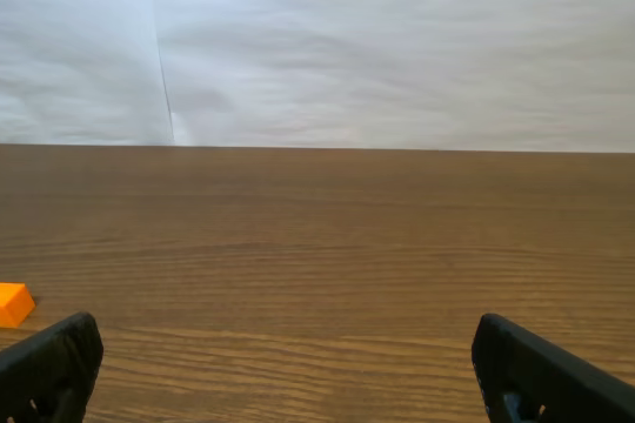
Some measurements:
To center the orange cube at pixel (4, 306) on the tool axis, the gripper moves 23.4 centimeters left and 13.9 centimeters down.
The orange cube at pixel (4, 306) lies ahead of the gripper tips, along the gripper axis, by 16.2 centimeters.
